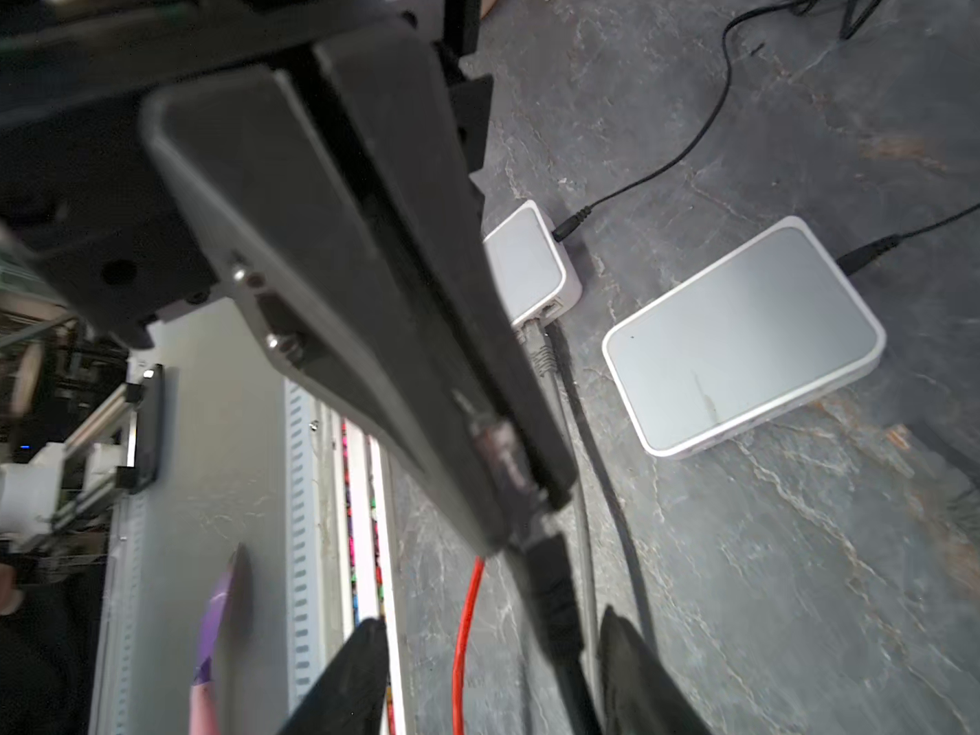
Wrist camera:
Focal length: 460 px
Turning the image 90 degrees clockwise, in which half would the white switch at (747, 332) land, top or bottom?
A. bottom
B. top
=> A. bottom
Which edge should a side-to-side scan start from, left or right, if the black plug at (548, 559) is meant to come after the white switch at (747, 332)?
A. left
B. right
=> B. right
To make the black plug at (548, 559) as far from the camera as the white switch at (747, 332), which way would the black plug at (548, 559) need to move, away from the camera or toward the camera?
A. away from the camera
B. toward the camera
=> A. away from the camera
